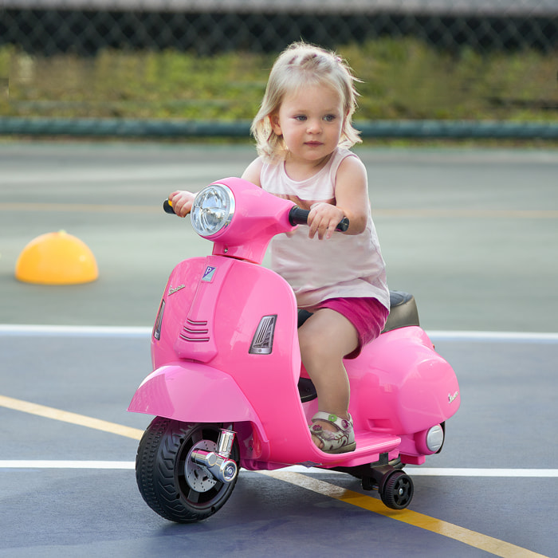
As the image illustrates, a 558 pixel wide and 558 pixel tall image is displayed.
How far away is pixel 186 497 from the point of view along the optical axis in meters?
7.12

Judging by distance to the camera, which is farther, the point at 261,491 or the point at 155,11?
the point at 155,11

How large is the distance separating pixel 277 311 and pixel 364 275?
65 cm

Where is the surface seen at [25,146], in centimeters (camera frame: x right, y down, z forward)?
(-420, -220, 3841)

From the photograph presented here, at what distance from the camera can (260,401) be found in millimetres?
7043

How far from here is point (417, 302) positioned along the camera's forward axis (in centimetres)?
1464

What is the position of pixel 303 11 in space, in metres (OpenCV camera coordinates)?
(0.39, -4.34, 37.53)

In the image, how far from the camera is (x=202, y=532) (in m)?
7.18

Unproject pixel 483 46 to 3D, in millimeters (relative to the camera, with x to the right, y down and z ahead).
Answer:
(3364, -3823, 38062)

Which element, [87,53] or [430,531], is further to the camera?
[87,53]

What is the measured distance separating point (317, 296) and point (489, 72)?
31.4 metres

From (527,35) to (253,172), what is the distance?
30.4 metres

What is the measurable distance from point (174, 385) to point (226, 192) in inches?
24.1

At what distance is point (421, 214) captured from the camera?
23594 mm

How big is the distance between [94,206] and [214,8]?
1386 centimetres

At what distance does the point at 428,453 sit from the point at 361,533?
35.4 inches

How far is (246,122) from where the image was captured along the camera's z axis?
32125 millimetres

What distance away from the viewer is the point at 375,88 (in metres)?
39.4

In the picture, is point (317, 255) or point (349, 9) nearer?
point (317, 255)

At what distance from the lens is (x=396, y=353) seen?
25.7 ft

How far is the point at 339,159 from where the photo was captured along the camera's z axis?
24.9 feet
